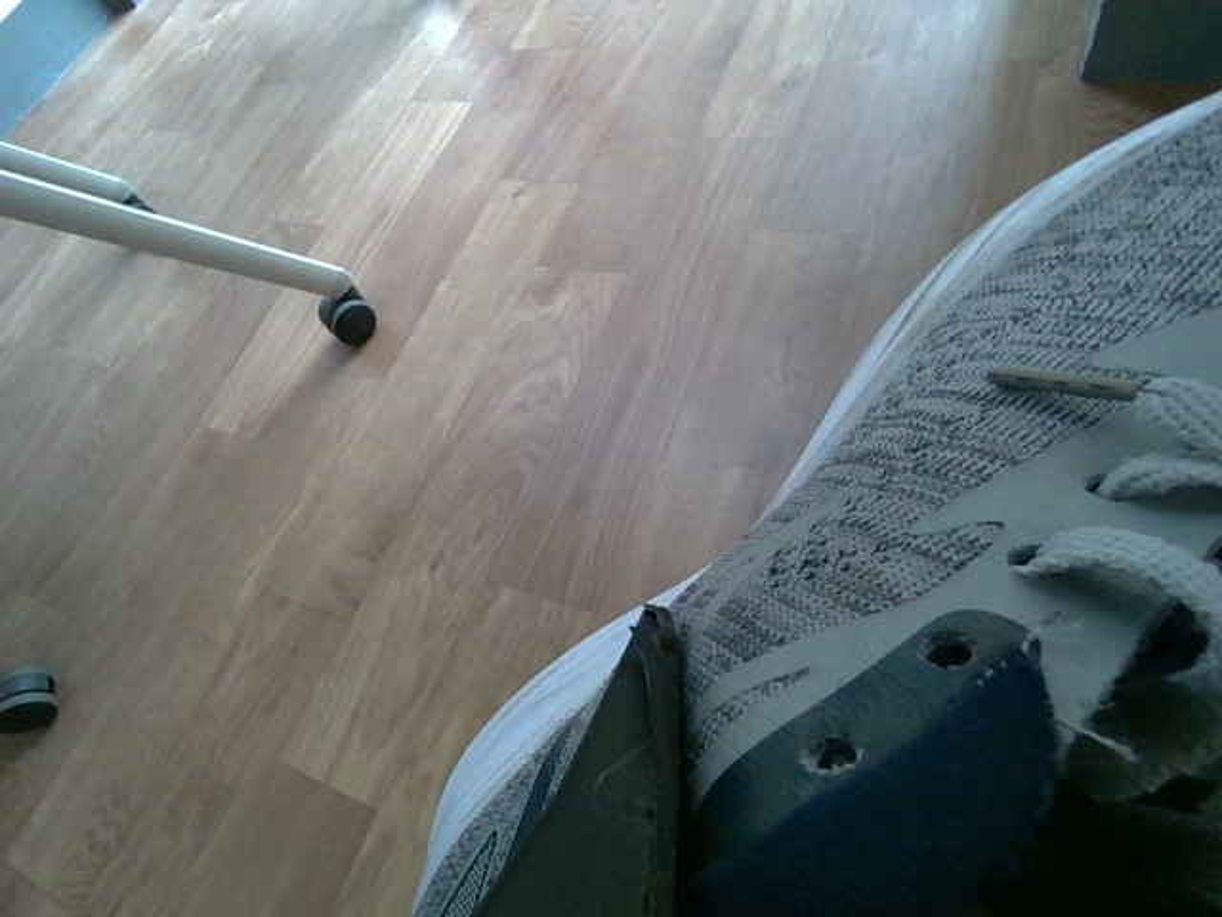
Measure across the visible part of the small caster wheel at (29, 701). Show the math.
Actual span ~ 5.8 cm
Opposite edges: (29, 667), (29, 730)
Span in the image = 730 - 667 = 63 px
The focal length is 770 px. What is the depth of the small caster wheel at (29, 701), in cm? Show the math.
Depth = focal length * actual span / span in the image = 770 * 5.8 / 63 = 70.9 cm
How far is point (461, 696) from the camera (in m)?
0.597
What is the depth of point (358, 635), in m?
0.653
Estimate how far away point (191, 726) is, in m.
0.663
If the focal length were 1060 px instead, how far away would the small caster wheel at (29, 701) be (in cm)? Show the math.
Depth = focal length * actual span / span in the image = 1060 * 5.8 / 63 = 97.6 cm
